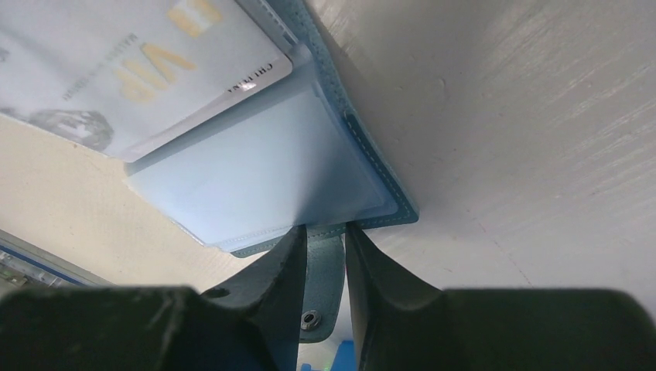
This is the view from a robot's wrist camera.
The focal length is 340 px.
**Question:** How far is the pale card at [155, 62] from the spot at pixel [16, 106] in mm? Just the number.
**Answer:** 49

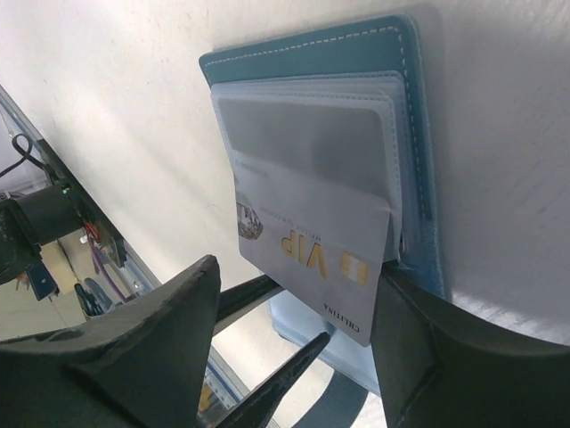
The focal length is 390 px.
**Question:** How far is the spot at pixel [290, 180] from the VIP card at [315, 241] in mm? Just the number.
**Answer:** 25

